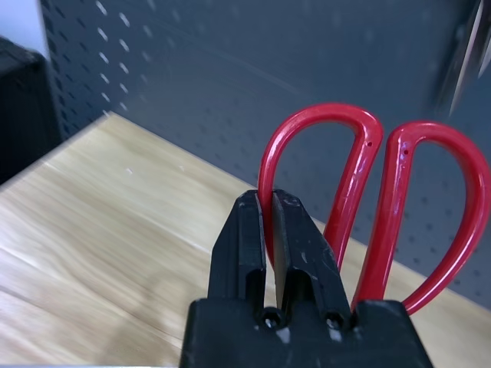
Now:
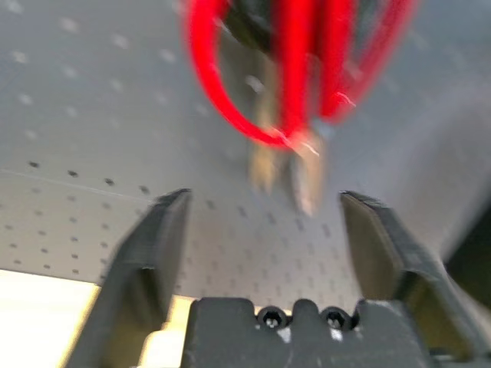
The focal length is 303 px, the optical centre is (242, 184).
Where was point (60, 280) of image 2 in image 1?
[202, 161]
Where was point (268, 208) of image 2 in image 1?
hidden
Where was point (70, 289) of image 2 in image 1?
[208, 169]
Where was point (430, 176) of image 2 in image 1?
out of view
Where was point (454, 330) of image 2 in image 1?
on the gripper
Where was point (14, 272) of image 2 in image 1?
[172, 143]
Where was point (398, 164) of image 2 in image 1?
out of view
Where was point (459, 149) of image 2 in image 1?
out of view
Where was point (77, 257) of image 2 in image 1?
[223, 140]
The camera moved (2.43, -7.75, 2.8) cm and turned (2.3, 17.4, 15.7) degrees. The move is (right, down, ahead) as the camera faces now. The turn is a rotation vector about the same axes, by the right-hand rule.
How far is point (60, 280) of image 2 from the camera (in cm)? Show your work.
In image 1: (202, 161)
Lens distortion: small
Corrected for the turn = (202, 161) rotated by (-2.3, -17.4, -15.7) degrees = (99, 198)
Disparity in y = 198 - 280 = -82 px
Pixels from centre = 198 - 184 = 14 px
Depth = (focal length · move down - pixels from centre · move ahead) / disparity = (303 · (-7.75) - 14 · 2.8) / (-82) = (-2348.25 - 39.2) / (-82) = -2387.45 / (-82) = 29.1 cm
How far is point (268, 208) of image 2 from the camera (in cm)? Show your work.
In image 1: hidden, so can't triangulate
Depth by eye ≈ 23.8 cm
